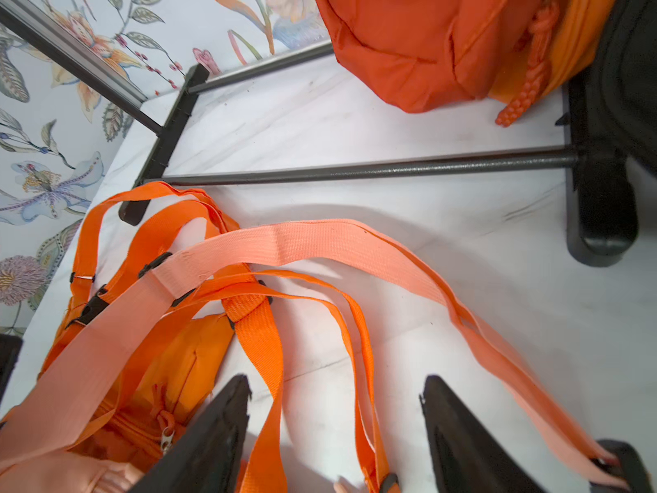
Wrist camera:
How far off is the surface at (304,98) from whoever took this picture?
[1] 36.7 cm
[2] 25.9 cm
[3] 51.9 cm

1

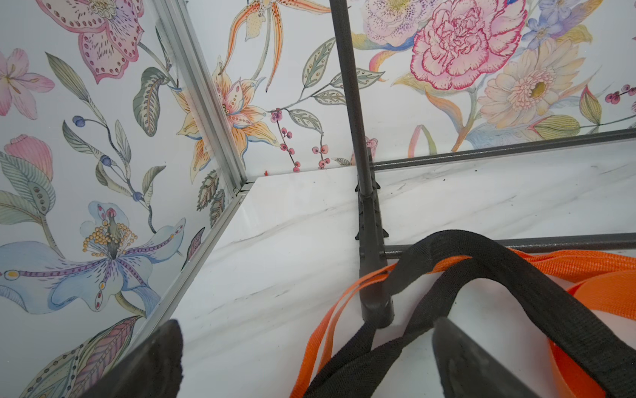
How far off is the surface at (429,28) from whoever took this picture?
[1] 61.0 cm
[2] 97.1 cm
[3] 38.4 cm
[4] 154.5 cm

3

